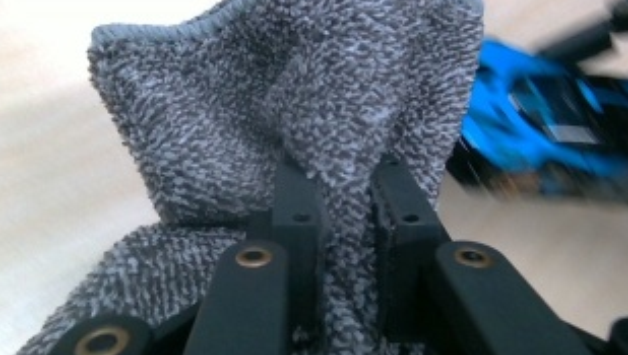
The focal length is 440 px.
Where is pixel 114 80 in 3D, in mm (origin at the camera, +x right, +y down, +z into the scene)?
(-45, -22, 98)

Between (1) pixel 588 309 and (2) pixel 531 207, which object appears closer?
(1) pixel 588 309

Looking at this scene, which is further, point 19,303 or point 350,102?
point 19,303

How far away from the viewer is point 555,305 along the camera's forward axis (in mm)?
217

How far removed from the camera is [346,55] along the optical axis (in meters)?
0.09

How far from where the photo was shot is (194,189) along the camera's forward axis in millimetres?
104

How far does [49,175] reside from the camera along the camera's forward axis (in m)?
0.17

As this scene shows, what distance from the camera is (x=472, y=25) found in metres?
0.10

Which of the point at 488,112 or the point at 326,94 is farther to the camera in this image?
the point at 488,112

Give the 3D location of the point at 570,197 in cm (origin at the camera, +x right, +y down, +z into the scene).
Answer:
(10.7, 0.8, 18.8)

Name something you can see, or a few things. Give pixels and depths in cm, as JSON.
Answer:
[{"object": "car", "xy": [566, 124], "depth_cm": 18.2}, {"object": "cloth", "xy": [301, 100], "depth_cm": 9.5}]

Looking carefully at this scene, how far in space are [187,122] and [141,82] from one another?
0.55 inches

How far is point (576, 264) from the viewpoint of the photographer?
23.3 cm

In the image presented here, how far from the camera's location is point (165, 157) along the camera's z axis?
0.331 feet

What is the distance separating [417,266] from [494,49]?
0.480 feet

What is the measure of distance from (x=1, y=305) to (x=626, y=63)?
42.8 cm

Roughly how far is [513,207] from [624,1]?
0.11 metres

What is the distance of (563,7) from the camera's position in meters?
0.37
